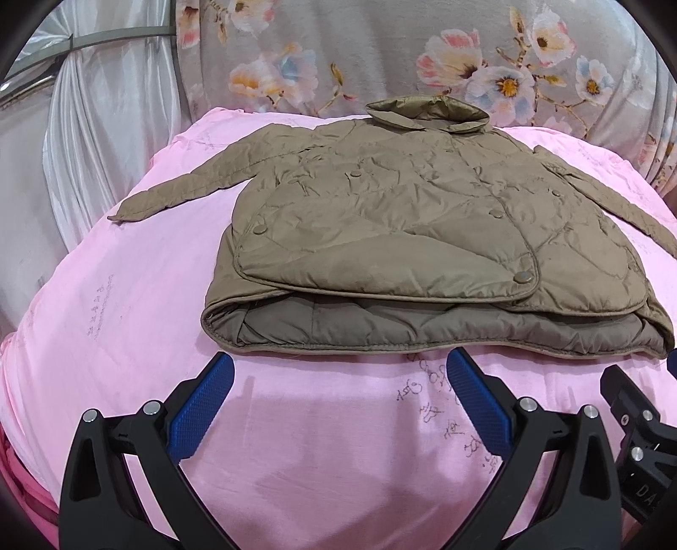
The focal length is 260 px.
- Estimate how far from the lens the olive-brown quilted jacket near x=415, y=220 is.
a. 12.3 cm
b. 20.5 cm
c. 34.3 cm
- b
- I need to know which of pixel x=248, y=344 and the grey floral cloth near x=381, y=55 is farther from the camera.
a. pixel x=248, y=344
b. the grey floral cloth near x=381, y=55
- b
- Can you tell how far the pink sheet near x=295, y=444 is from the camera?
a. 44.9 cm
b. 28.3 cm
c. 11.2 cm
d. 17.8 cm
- c
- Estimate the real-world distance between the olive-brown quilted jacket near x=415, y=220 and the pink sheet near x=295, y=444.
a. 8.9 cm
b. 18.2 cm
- b
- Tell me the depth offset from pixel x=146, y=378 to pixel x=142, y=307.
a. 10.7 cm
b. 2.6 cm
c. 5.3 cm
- c
